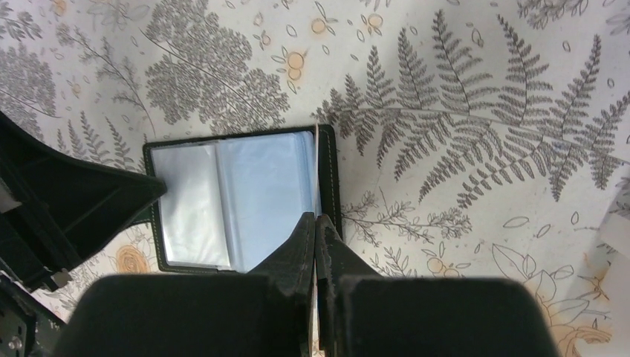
Tell me which of the spot at (223, 78) and the spot at (543, 102) is more distant from the lens. -> The spot at (223, 78).
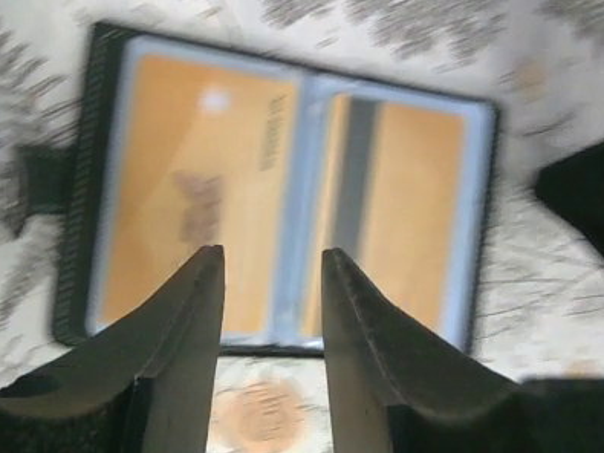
Tell me which of the spot at (83, 374) and the spot at (487, 340) is more distant from the lens. -> The spot at (487, 340).
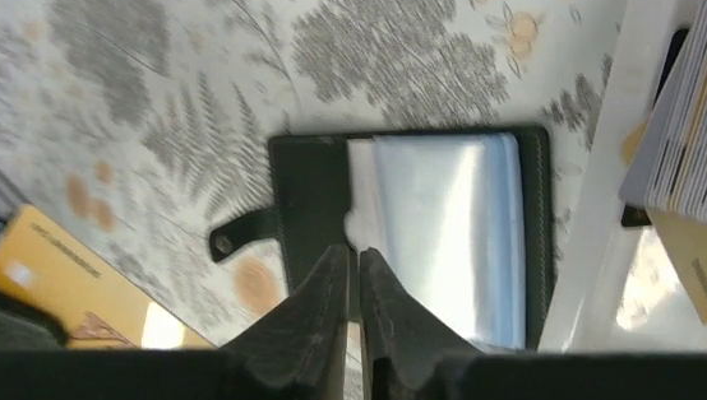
Tell me which of the spot at (558, 194) and the spot at (699, 175) is more distant from the lens. -> The spot at (558, 194).
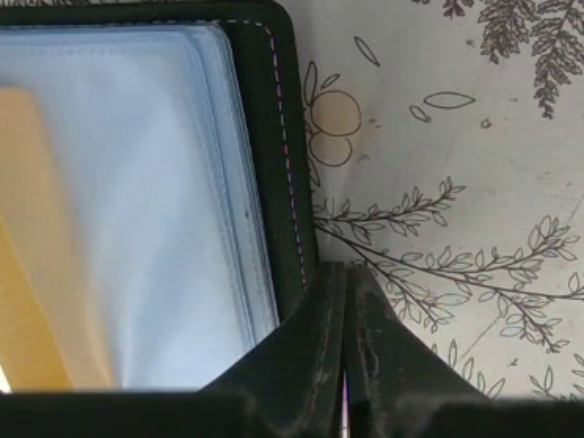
Tell me which of the spot at (335, 408) and the spot at (85, 332) is more distant from the lens. -> The spot at (85, 332).
